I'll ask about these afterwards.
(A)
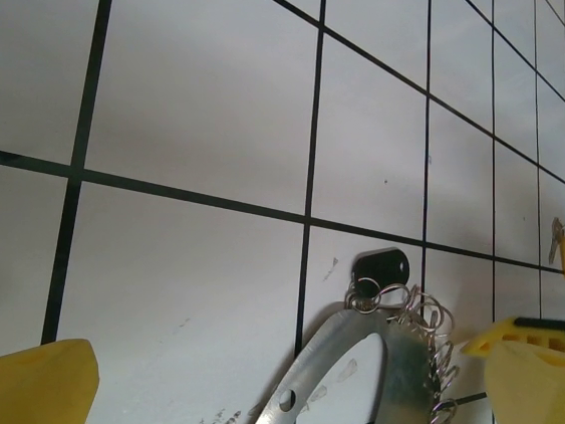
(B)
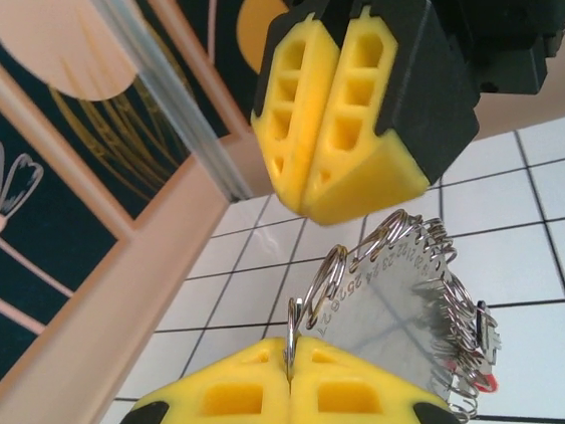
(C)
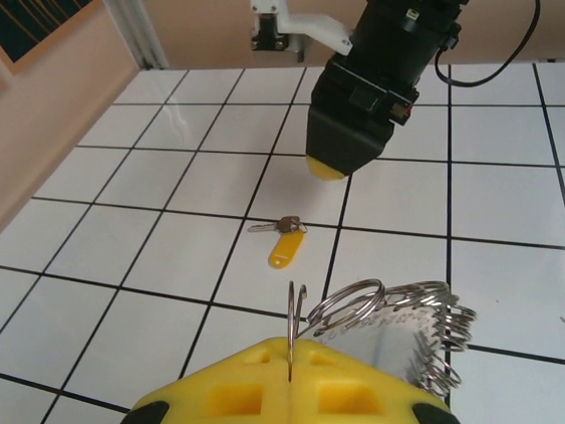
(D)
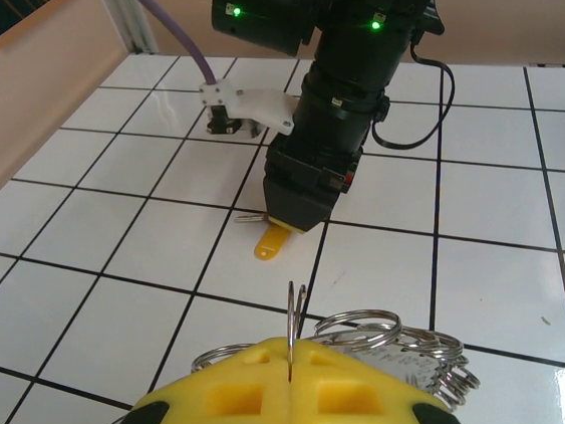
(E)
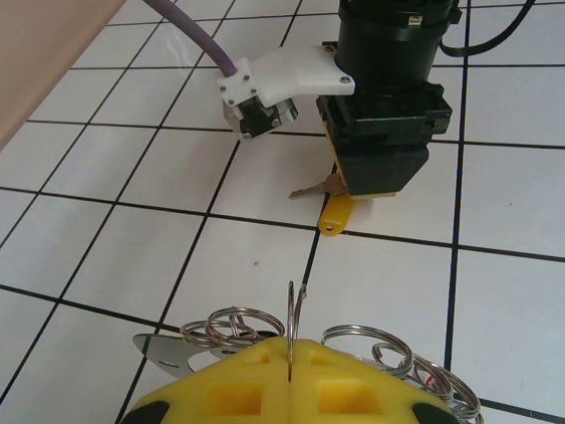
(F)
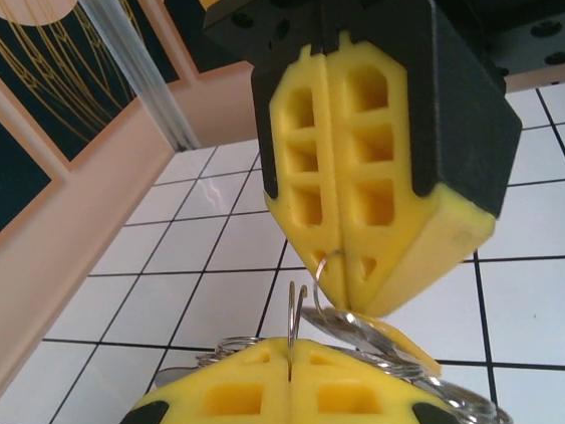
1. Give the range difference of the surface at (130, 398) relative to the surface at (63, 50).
-233 mm
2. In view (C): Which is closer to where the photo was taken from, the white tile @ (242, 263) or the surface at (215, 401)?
The surface at (215, 401)
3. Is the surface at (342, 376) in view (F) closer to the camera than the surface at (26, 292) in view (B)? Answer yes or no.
Yes
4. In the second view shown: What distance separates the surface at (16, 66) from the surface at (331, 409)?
625 mm
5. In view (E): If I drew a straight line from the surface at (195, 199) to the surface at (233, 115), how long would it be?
144 mm
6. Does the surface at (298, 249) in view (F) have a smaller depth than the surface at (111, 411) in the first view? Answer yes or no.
Yes
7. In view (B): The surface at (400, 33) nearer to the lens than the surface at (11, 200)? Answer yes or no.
Yes
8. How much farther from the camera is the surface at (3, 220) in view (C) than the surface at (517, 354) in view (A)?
416 mm
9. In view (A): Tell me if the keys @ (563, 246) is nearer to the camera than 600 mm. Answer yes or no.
Yes
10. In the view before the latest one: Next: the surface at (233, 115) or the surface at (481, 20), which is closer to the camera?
The surface at (233, 115)
